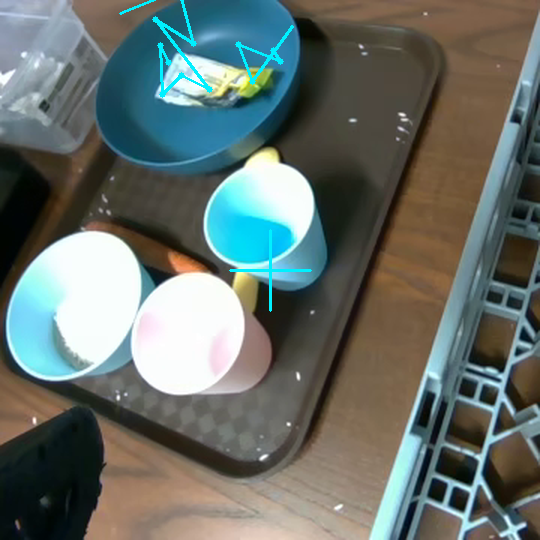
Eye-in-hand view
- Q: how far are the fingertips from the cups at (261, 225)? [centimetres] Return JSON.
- {"value_cm": 28.7}
